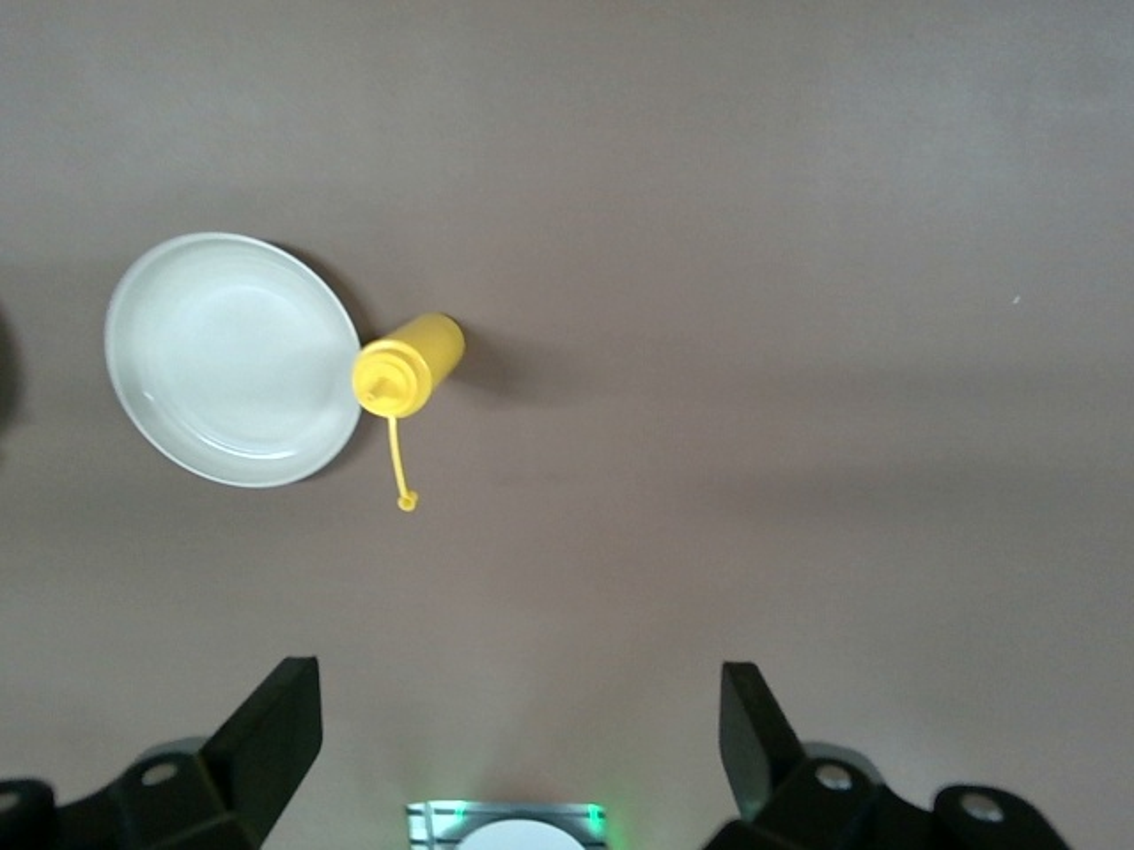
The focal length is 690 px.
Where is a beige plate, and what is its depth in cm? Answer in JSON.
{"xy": [231, 358], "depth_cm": 54.3}
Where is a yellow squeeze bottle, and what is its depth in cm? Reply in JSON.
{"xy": [413, 369], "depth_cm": 39.5}
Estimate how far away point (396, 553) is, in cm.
59.8
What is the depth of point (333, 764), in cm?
66.8
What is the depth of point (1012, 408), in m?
0.55
